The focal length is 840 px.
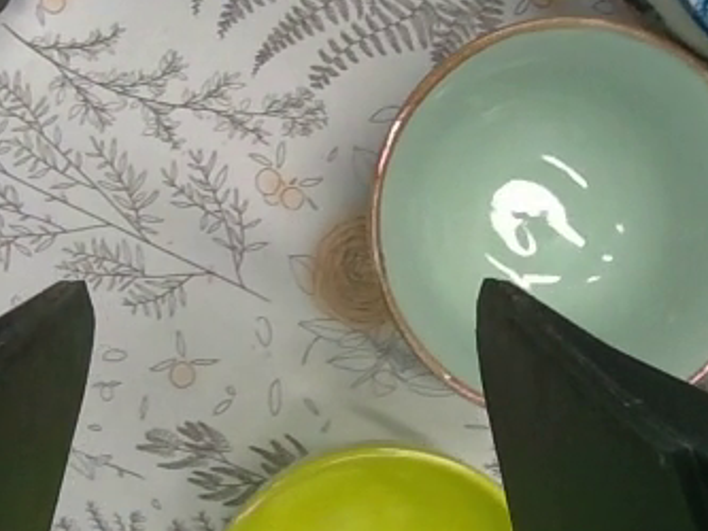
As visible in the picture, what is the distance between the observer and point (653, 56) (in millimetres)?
247

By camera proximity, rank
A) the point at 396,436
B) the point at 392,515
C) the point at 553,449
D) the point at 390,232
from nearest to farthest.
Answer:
the point at 553,449 → the point at 390,232 → the point at 392,515 → the point at 396,436

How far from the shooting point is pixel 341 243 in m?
0.304

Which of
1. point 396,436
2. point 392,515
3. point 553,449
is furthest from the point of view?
point 396,436

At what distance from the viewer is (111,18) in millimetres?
289

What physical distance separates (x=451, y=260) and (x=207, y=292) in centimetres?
8.8

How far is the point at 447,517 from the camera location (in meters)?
0.284

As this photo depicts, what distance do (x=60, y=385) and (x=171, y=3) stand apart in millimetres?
198

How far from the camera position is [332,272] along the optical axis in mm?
305

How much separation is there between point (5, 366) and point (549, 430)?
71mm

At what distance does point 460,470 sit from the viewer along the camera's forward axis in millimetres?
255

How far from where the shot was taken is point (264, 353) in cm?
30.5

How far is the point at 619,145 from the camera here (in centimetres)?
27.2

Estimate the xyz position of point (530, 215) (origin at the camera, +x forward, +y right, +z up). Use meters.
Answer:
(0.289, 0.060, 0.017)

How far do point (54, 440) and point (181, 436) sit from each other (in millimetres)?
184

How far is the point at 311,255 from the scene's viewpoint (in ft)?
0.996

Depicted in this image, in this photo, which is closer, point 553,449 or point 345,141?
point 553,449

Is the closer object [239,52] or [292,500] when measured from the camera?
[292,500]

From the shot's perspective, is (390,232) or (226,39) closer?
(390,232)

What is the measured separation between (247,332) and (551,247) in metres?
0.111

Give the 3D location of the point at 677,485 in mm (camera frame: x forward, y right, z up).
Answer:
(77, 28, -19)

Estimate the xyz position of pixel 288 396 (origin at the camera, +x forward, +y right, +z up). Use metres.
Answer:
(0.308, -0.024, -0.047)

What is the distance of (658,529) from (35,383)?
0.081 m
